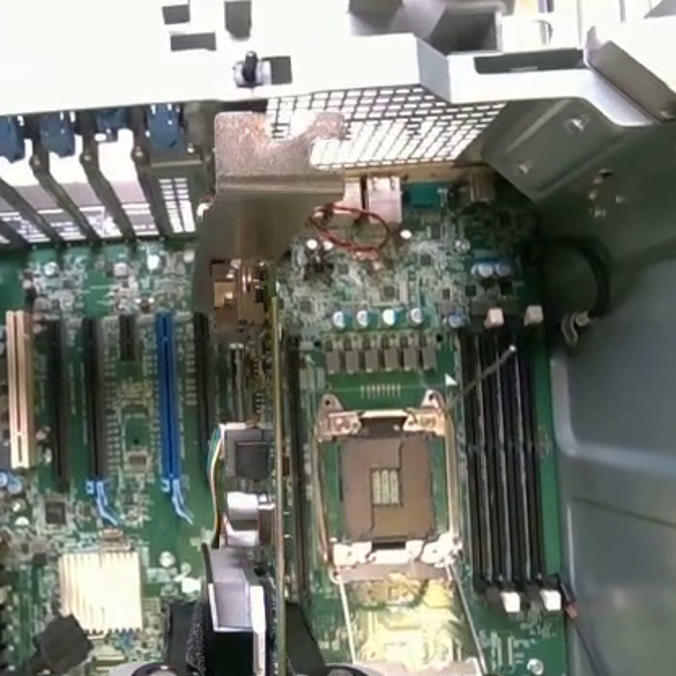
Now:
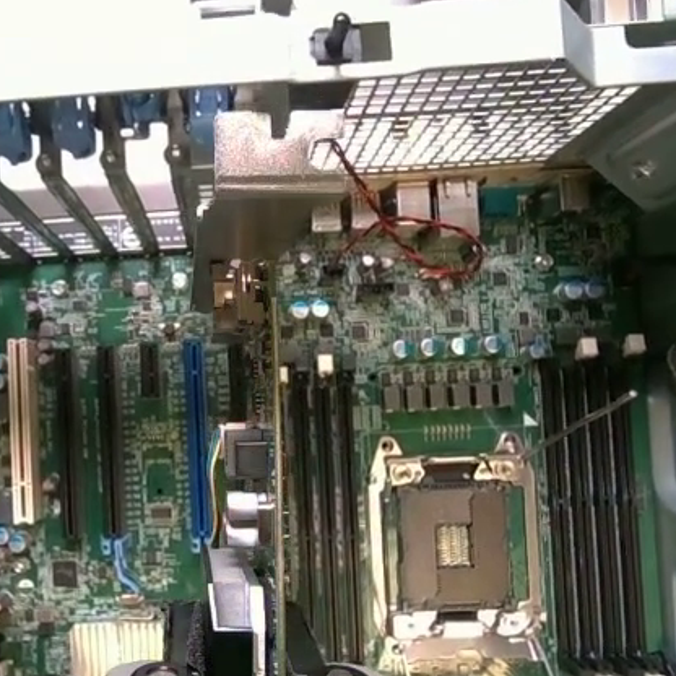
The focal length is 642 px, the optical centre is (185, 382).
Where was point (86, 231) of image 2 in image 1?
[74, 220]
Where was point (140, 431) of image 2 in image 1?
[119, 390]
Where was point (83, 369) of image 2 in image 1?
[71, 338]
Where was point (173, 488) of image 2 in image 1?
[147, 438]
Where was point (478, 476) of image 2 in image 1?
[406, 428]
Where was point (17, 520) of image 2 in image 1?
[14, 465]
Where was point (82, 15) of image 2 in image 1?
[71, 34]
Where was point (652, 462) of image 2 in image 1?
[553, 415]
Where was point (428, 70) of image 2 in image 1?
[316, 92]
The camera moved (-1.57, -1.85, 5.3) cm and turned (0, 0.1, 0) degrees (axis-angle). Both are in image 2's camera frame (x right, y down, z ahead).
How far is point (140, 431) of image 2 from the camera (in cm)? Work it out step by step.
Match in image 1: (119, 390)
Lens distortion: small
Without the rotation = (119, 390) rotated by (0, -0.1, 0) degrees = (118, 390)
Parallax in y = 390 - 431 = -41 px
Pixels from centre = 390 - 382 = 8 px
Depth = (focal length · move down - pixels from centre · move ahead) / parallax = (642 · (-1.85) - 8 · 5.3) / (-41) = (-1187.7 - 42.4) / (-41) = -1230.1 / (-41) = 30.0 cm
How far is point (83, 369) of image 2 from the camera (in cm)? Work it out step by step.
Match in image 1: (71, 338)
Lens distortion: small
Without the rotation = (71, 338) rotated by (0, -0.1, 0) degrees = (70, 338)
Parallax in y = 338 - 369 = -31 px
Pixels from centre = 338 - 382 = -44 px
Depth = (focal length · move down - pixels from centre · move ahead) / parallax = (642 · (-1.85) - (-44) · 5.3) / (-31) = (-1187.7 - (-233.2)) / (-31) = -954.5 / (-31) = 30.8 cm
